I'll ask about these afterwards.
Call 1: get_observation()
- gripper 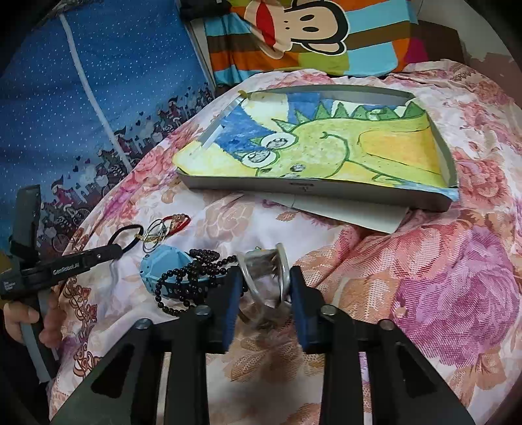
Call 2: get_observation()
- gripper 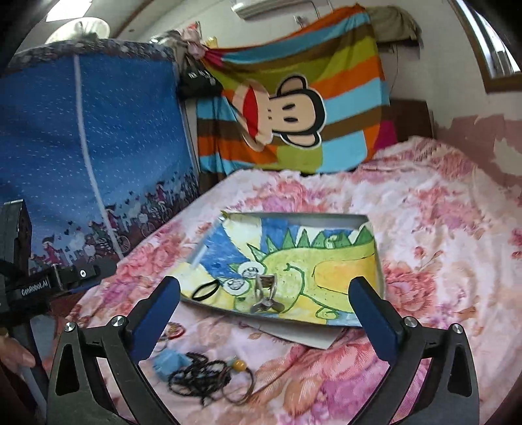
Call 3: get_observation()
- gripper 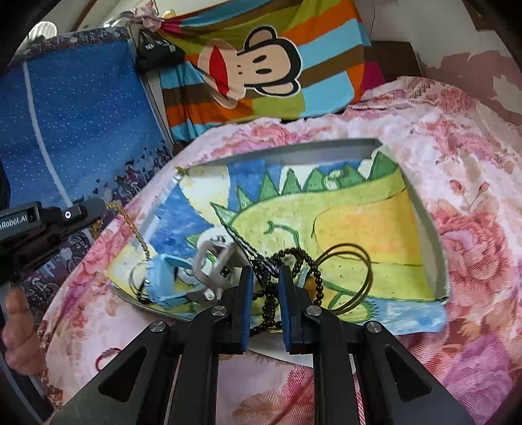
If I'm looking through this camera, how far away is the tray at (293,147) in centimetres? 28.9
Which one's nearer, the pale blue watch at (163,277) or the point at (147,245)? pale blue watch at (163,277)
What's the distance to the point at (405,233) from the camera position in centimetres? 15.9
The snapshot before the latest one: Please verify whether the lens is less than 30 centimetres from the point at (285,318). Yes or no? Yes
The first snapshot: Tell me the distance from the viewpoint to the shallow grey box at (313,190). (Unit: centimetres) 19.0
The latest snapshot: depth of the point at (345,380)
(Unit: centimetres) 4.1
